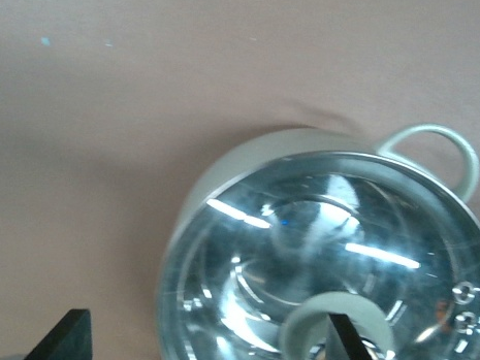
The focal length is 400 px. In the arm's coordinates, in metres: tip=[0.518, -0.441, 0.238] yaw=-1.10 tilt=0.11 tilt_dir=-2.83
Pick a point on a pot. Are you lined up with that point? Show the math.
Pot: at (242, 166)
Going straight down, the gripper lands at: (223, 231)
Offset right in the picture ≈ 0.015 m
Offset up in the picture ≈ 0.052 m
Picture right, in the arm's axes = (cos(yaw), sin(yaw)) = (cos(-1.10), sin(-1.10)) = (0.454, -0.891)
Picture up, in the arm's axes = (-sin(yaw), cos(yaw)) = (0.891, 0.454)
Move = offset right × picture right + offset up × picture up = 0.015 × (0.454, -0.891) + 0.052 × (0.891, 0.454) = (0.053, 0.010) m
New position = tip + move = (0.518, -0.441) + (0.053, 0.010) = (0.571, -0.431) m
Length of the move = √(0.053² + 0.010²) = 0.054 m
Lined up (within 0.02 m)? 0.054 ≥ 0.02, so no
